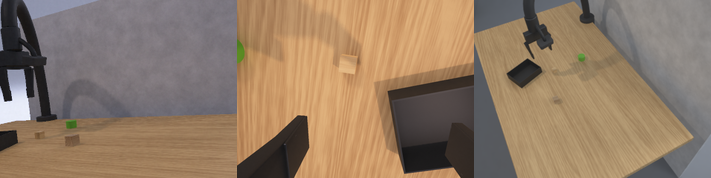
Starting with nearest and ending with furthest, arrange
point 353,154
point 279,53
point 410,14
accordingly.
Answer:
point 410,14 → point 279,53 → point 353,154

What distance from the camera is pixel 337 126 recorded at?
0.769 ft

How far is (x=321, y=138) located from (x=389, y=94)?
122mm

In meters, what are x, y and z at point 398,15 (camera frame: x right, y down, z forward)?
(0.051, -0.085, 0.190)

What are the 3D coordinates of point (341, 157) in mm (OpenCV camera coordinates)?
(-22, 104, 249)

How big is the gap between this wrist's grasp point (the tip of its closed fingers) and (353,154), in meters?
0.162

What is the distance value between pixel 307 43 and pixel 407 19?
0.125 meters

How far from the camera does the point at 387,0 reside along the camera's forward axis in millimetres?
186

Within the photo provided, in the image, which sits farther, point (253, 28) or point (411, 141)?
point (411, 141)

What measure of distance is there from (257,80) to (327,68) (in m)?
0.099

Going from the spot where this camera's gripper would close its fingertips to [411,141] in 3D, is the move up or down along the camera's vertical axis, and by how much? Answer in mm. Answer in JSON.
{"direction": "down", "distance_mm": 45}

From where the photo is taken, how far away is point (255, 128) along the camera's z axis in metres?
0.244

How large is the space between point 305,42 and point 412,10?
0.439 ft

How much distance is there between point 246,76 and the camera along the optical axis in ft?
0.728

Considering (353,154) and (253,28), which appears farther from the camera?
(353,154)

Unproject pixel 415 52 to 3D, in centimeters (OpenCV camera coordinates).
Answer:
(7.4, -4.5, 19.9)

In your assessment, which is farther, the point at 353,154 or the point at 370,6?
the point at 353,154

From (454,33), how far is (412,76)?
0.067 m

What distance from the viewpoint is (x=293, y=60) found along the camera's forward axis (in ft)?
0.694

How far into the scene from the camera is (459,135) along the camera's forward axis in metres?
0.087

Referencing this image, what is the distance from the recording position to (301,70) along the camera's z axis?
21.5 cm

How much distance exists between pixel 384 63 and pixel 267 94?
166 millimetres

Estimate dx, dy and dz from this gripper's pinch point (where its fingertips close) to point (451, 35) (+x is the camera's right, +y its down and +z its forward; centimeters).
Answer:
(10.1, -9.1, 9.2)

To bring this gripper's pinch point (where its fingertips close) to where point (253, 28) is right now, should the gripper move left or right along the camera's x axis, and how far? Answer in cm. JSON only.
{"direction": "left", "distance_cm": 14.1}

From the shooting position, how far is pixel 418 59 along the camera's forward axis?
202mm

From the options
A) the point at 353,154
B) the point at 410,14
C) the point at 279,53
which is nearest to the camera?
the point at 410,14

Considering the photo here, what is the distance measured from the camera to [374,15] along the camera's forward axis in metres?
0.191
